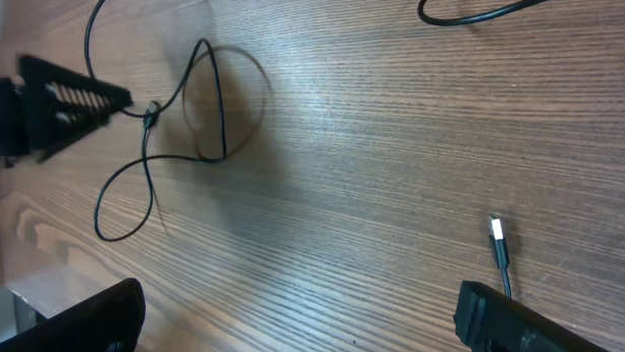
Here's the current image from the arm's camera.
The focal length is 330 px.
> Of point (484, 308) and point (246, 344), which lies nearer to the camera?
Point (484, 308)
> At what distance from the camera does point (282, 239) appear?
Approx. 303 millimetres
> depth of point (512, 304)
Approx. 77 millimetres
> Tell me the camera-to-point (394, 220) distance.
Approx. 247 millimetres
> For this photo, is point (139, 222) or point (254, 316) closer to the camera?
Point (254, 316)
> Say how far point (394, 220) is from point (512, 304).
Approx. 171 millimetres
